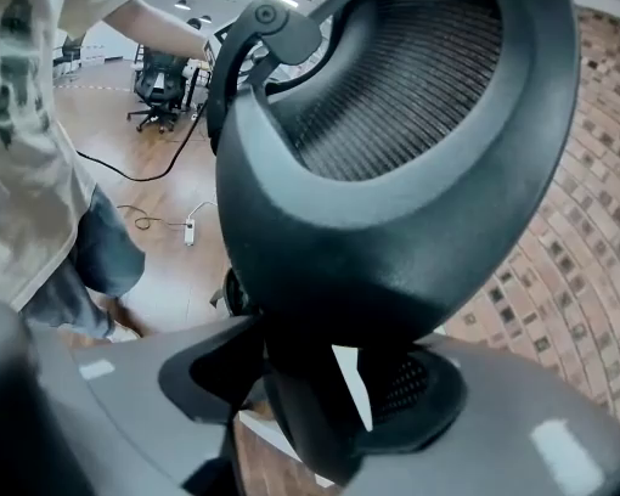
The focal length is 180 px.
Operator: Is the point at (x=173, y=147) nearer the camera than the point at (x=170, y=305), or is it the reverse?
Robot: point at (x=170, y=305)
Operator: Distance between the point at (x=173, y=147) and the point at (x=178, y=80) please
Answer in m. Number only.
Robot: 0.81
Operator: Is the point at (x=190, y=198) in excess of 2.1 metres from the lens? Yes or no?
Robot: no
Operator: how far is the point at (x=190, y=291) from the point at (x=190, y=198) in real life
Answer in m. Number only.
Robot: 0.77
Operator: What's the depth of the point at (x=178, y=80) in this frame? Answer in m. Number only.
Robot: 1.27
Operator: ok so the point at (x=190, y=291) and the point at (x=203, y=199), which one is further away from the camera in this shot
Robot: point at (x=203, y=199)
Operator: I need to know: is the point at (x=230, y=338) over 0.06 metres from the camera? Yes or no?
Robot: yes
